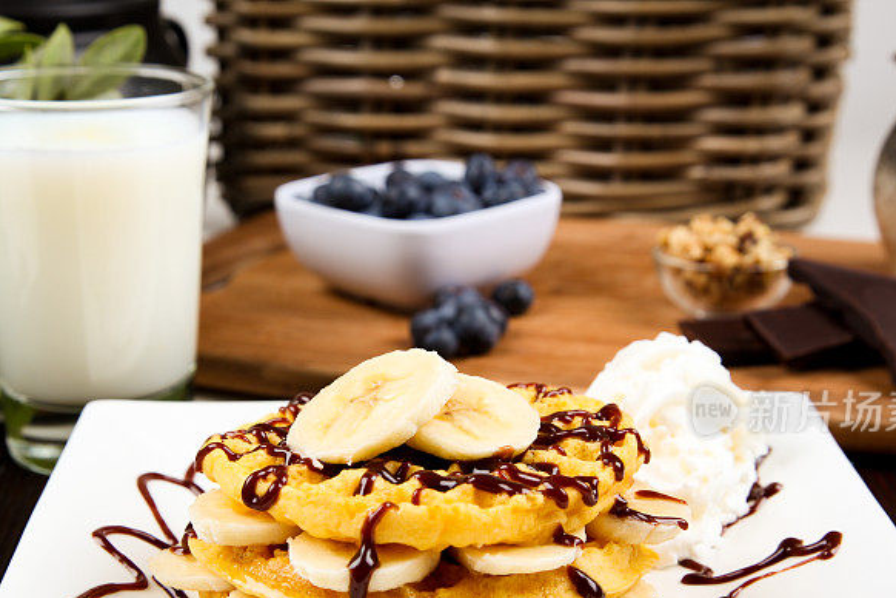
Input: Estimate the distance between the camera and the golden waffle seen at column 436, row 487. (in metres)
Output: Roughly 0.445 m from the viewpoint.
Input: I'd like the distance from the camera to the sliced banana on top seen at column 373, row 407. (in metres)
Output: About 0.461 m from the camera.
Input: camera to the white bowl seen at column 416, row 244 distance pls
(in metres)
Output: It's 0.700 m away.
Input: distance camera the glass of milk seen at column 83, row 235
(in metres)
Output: Looks like 0.585 m.
